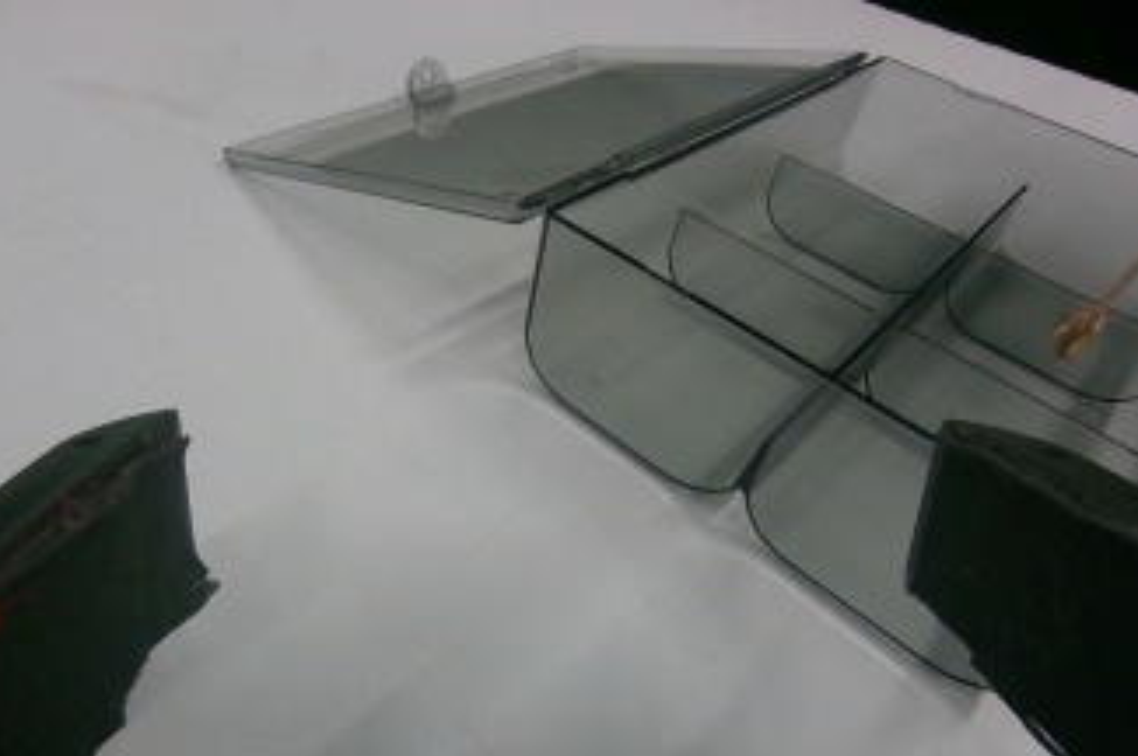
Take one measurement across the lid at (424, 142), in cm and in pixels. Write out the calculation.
Physical size ~ 15.7 cm
Endpoints: (228, 156), (742, 121)
Size in pixels = sqrt((742 - 228)**2 + (156 - 121)**2) = 515 px
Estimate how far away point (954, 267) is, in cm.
22.0
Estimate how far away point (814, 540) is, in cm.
14.8
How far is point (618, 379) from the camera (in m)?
0.165
